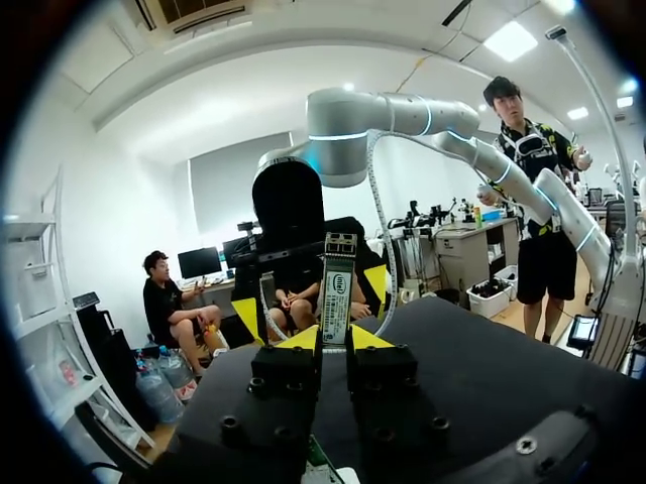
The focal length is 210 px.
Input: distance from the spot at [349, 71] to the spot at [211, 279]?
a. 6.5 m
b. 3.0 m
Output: b
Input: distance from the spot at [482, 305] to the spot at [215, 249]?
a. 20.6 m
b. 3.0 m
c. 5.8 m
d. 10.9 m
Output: b
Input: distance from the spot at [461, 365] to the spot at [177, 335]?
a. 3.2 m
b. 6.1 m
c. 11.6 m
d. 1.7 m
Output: d
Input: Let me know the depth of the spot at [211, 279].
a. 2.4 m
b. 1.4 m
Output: a
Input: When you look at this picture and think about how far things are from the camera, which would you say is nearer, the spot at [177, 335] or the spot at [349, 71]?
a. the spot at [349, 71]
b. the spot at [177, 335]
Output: b
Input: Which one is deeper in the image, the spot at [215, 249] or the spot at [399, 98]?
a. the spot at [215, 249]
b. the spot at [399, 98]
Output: a
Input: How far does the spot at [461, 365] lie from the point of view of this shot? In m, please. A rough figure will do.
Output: 0.3 m
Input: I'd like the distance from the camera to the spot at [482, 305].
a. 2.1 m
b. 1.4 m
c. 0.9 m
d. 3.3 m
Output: b
